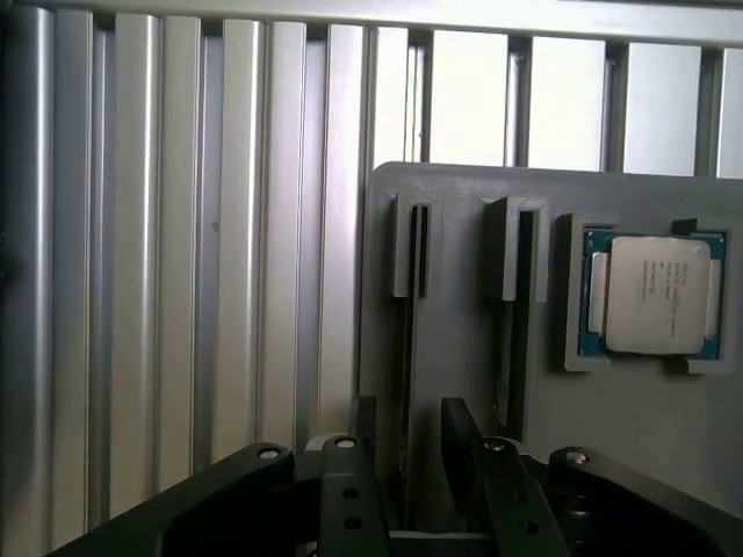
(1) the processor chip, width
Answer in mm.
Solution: The processor chip has a width of 51 millimeters.
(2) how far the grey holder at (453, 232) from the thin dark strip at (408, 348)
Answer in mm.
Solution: The grey holder and the thin dark strip are 48 millimeters apart.
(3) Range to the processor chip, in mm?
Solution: The z-distance from the camera to the processor chip is 163 millimeters.
